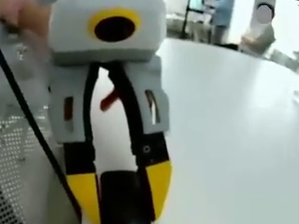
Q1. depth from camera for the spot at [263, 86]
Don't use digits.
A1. forty-seven centimetres

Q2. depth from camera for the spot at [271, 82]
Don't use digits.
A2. fifty-two centimetres

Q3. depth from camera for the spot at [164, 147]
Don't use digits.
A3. fourteen centimetres

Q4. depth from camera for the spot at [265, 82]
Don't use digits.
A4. fifty centimetres

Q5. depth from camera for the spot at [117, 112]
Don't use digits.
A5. twenty-five centimetres

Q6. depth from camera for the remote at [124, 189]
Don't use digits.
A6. thirteen centimetres

